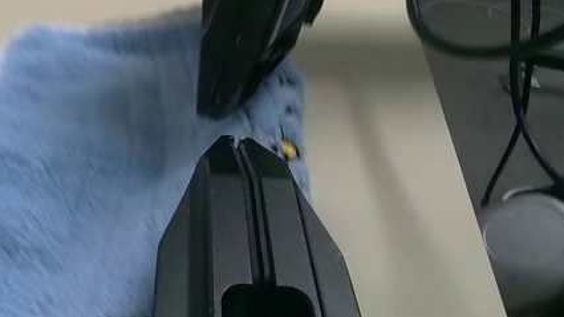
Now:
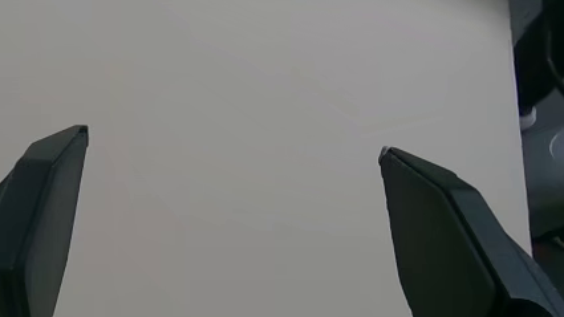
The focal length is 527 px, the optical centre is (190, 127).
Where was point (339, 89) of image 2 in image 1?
hidden
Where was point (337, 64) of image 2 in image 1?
hidden
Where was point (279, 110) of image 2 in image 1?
hidden
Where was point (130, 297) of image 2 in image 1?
out of view
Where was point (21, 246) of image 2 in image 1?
on the gripper
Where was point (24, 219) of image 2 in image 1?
on the gripper
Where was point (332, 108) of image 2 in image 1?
hidden
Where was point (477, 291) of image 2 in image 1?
on the gripper
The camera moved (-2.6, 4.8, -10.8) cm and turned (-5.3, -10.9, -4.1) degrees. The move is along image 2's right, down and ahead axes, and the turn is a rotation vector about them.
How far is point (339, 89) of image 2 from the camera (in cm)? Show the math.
In image 1: hidden, so can't triangulate
Depth by eye ≈ 30.5 cm
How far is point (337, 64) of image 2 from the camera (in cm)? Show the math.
In image 1: hidden, so can't triangulate
Depth by eye ≈ 31.9 cm
